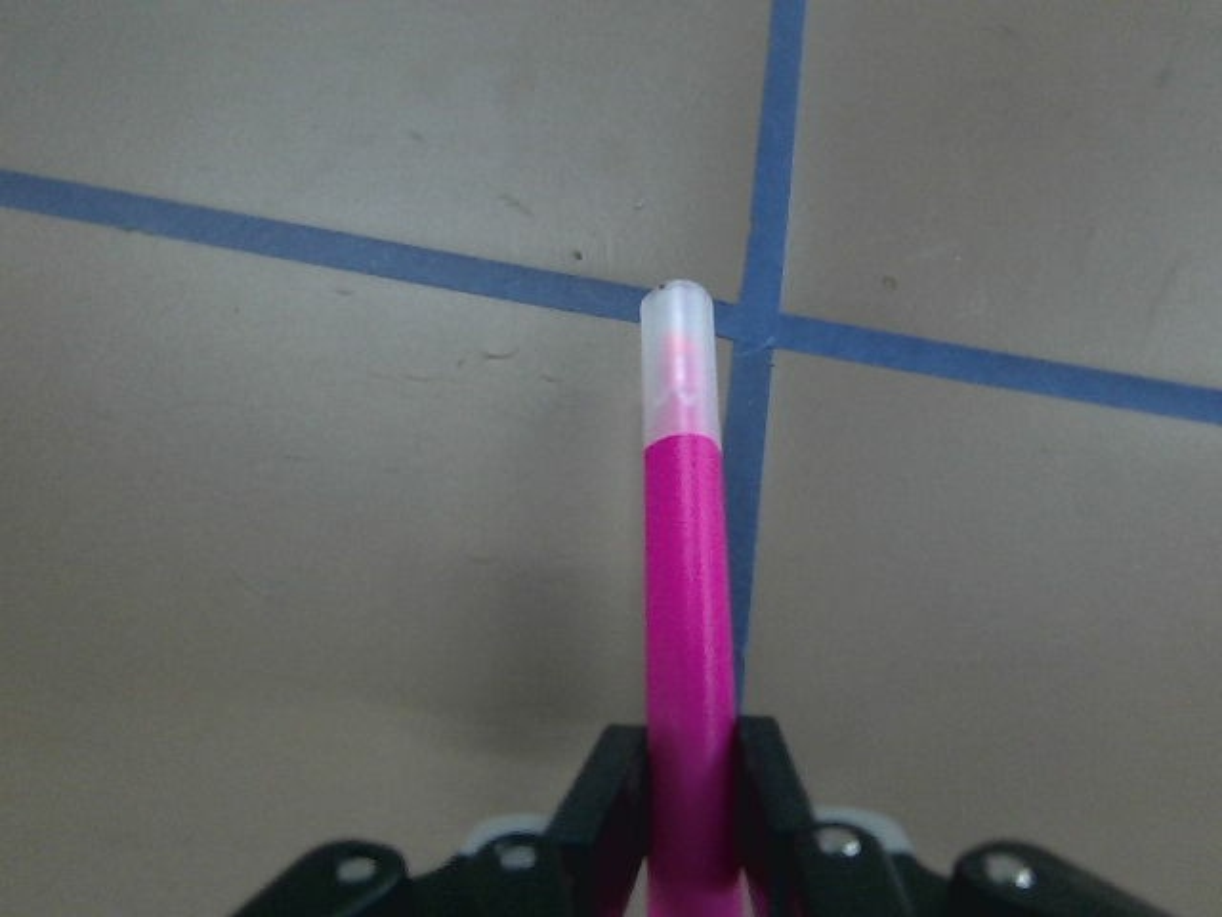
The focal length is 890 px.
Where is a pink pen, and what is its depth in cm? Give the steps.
Position in the image: (690, 669)
Endpoints: (646, 599), (728, 598)
Apparent size = √((728 − 646)² + (599 − 598)²) = 82 px
Actual size ≈ 1.4 cm
Distance from the camera = focal length × actual size ÷ apparent size = 890 × 1.4 ÷ 82 = 15.2 cm
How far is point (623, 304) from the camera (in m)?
0.217
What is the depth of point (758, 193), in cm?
23.3
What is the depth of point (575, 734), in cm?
18.2
